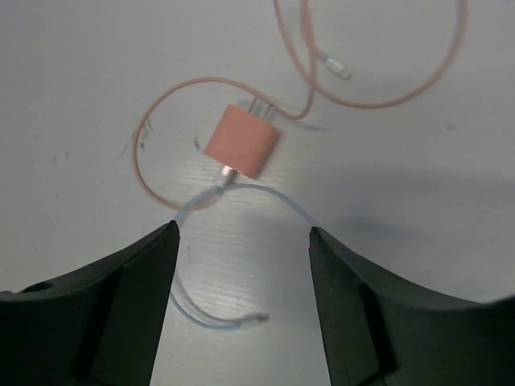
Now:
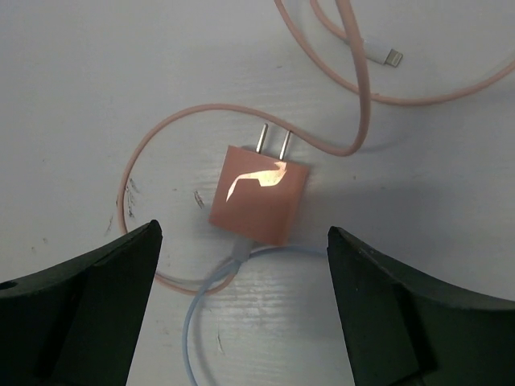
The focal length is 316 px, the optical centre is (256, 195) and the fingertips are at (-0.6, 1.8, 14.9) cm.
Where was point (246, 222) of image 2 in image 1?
[231, 154]
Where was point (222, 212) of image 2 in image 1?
[215, 148]
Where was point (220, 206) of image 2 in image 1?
[215, 143]
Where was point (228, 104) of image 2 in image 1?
[232, 80]
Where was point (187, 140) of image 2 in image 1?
[197, 99]
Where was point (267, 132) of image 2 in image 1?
[254, 104]
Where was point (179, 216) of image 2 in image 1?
[179, 152]
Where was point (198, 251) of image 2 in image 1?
[189, 178]
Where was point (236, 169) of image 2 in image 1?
[231, 120]
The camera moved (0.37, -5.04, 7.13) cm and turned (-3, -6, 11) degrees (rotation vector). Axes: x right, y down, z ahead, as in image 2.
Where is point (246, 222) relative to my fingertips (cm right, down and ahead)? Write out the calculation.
In image 1: (231, 154)
Lens distortion: small
With the camera's turn undone = (231, 154) rotated by (3, 6, -11) degrees = (255, 140)
Shift in y = 140 − 222 = -82 px
Pixels from centre = 140 − 195 = -55 px
Depth = (focal length × move down − pixels from centre × move ahead) ÷ shift = (316 × (-5.04) − (-55) × 7.13) ÷ (-82) = (-1592.64 − (-392.15)) ÷ (-82) = -1200.49 ÷ (-82) = 14.6 cm
Right of the camera = (x − centre x) × depth ÷ focal length = (246 − 256) × 14.6 ÷ 316 = -0.5 cm
Down from the camera = (y − centre y) × depth ÷ focal length = (222 − 195) × 14.6 ÷ 316 = 1.2 cm
From the fingertips = (right, down, depth) − fingertips = (-0.5, 1.2, 14.6) − (-0.6, 1.8, 14.9) = (0.1, -0.6, -0.3) cm
Between the fingers? yes
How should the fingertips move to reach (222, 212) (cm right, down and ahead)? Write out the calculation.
In image 1: (215, 148)
Lens distortion: small
With the camera's turn undone = (215, 148) rotated by (3, 6, -11) degrees = (238, 137)
Shift in y = 137 − 212 = -75 px
Pixels from centre = 137 − 195 = -58 px
Depth = (focal length × move down − pixels from centre × move ahead) ÷ shift = (316 × (-5.04) − (-58) × 7.13) ÷ (-75) = (-1592.64 − (-413.54)) ÷ (-75) = -1179.1 ÷ (-75) = 15.7 cm
Right of the camera = (x − centre x) × depth ÷ focal length = (222 − 256) × 15.7 ÷ 316 = -1.7 cm
Down from the camera = (y − centre y) × depth ÷ focal length = (212 − 195) × 15.7 ÷ 316 = 0.8 cm
From the fingertips = (right, down, depth) − fingertips = (-1.7, 0.8, 15.7) − (-0.6, 1.8, 14.9) = (-1.1, -1.0, 0.8) cm
Between the fingers? maybe
